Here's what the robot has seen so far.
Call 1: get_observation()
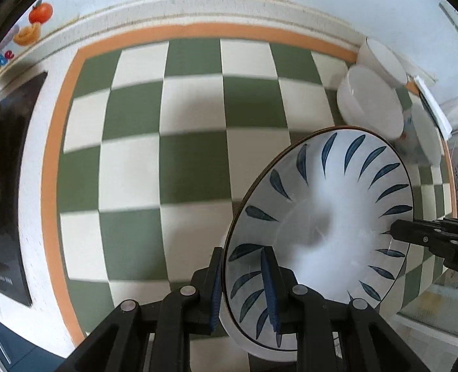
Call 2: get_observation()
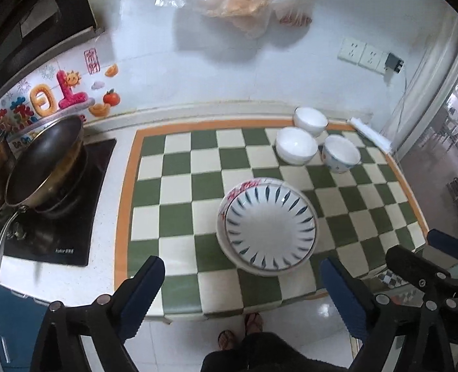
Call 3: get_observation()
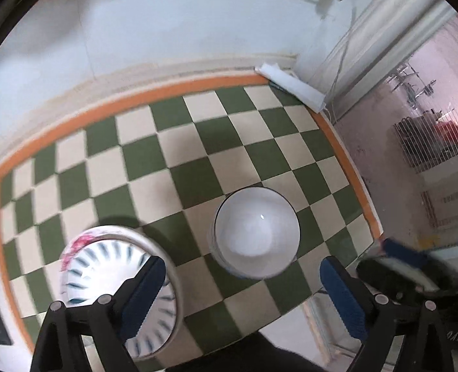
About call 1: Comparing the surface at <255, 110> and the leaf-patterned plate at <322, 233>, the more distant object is the surface at <255, 110>.
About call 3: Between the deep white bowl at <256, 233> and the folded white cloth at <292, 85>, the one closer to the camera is the deep white bowl.
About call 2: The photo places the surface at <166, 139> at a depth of 56 cm.
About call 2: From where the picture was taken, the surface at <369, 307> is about 6 cm away.
